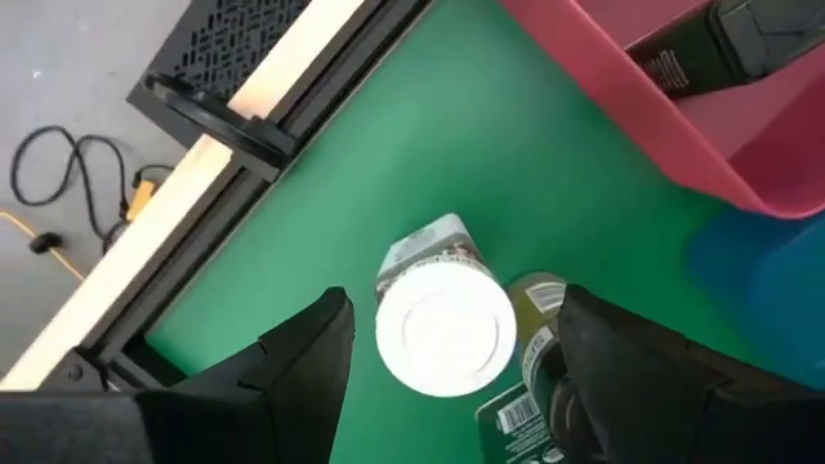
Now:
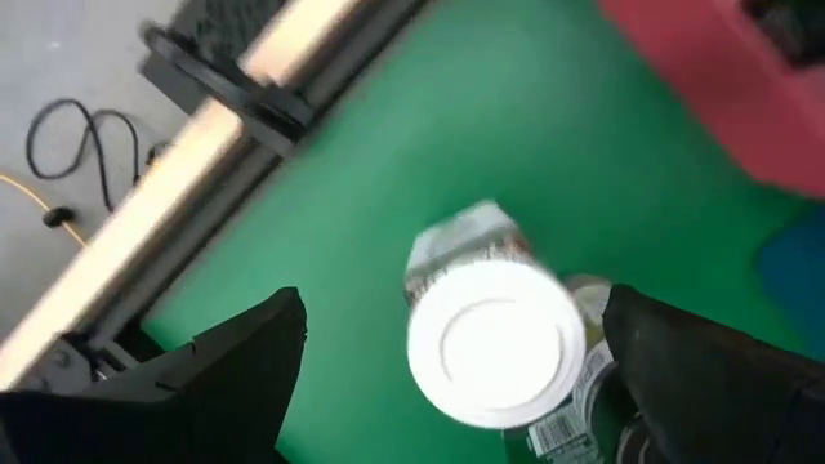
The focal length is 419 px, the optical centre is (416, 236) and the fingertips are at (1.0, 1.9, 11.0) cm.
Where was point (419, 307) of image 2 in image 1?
[383, 302]
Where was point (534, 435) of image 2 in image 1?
[503, 417]
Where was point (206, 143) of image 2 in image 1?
[201, 174]
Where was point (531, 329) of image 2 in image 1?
[474, 316]
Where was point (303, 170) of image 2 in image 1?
[288, 194]
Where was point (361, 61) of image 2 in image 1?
[337, 96]
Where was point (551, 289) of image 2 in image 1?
[488, 283]
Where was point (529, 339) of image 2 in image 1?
[472, 324]
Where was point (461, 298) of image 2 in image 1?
[417, 293]
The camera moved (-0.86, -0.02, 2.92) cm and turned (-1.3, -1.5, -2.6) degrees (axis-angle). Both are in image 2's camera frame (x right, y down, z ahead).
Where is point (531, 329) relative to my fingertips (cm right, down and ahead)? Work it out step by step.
Same point in image 1: (474, 316)
Lens distortion: small
With the camera's turn undone = (474, 316) rotated by (1.3, 1.5, 2.6) degrees = (481, 309)
Parallax in x = 481 − 531 = -50 px
Pixels from centre = 481 − 416 = 65 px
Depth = (focal length × move right − pixels from centre × move ahead) ÷ parallax = (419 × (-0.86) − 65 × 2.92) ÷ (-50) = (-360.34 − 189.8) ÷ (-50) = -550.14 ÷ (-50) = 11.0 cm
Right of the camera = (x − centre x) × depth ÷ focal length = (531 − 416) × 11.0 ÷ 419 = 3.0 cm
Down from the camera = (y − centre y) × depth ÷ focal length = (329 − 236) × 11.0 ÷ 419 = 2.4 cm
From the fingertips = (right, down, depth) − fingertips = (3.0, 2.4, 11.0) − (1.0, 1.9, 11.0) = (2.0, 0.5, 0.0) cm
Is that point where the fingertips would close? maybe
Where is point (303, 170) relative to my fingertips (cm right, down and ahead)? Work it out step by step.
Same point in image 1: (288, 194)
Lens distortion: small
With the camera's turn undone = (288, 194) rotated by (1.3, 1.5, 2.6) degrees = (302, 179)
Parallax in y = 179 − 170 = 9 px, too small to triangulate
Depth by eye ≈ 21.3 cm
Right of the camera = (x − centre x) × depth ÷ focal length = (303 − 416) × 21.3 ÷ 419 = -5.7 cm
Down from the camera = (y − centre y) × depth ÷ focal length = (170 − 236) × 21.3 ÷ 419 = -3.4 cm
From the fingertips = (right, down, depth) − fingertips = (-5.7, -3.4, 21.3) − (1.0, 1.9, 11.0) = (-6.7, -5.3, 10.3) cm
Is that point where the fingertips would close? no
